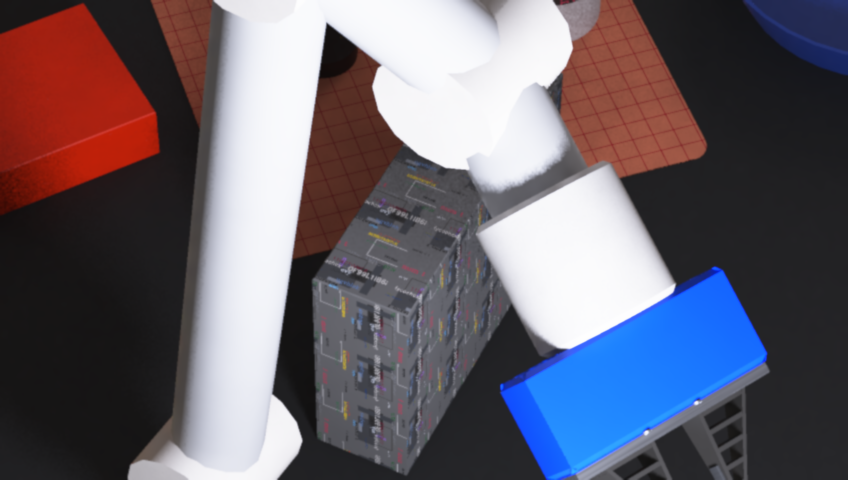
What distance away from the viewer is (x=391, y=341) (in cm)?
173.1

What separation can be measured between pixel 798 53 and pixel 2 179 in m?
0.56

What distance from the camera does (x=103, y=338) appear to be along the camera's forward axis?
1897 millimetres

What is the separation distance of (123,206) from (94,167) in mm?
34

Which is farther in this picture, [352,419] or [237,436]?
[352,419]

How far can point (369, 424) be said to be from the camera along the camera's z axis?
71.11 inches

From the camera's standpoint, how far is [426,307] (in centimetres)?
173.4

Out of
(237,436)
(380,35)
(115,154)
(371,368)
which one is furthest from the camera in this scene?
(115,154)

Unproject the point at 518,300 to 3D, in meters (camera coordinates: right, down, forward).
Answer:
(0.046, 0.029, 1.412)

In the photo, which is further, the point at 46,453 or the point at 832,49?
the point at 832,49

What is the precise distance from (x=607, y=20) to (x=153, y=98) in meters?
0.33

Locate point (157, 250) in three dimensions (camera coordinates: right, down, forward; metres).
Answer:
(-0.177, 0.007, 1.945)

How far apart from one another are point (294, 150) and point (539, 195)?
11.9 cm

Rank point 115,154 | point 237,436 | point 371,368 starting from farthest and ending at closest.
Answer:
point 115,154, point 371,368, point 237,436

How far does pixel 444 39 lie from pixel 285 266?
0.18m

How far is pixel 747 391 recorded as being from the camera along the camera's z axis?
1875 mm

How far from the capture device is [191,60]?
80.85 inches

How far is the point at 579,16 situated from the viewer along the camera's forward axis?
6.735ft

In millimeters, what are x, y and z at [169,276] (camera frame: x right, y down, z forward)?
(-168, 24, 1931)

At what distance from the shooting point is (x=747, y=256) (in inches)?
76.62

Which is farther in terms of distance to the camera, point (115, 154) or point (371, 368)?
point (115, 154)

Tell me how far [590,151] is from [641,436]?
0.62 m

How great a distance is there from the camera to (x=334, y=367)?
177.9 centimetres
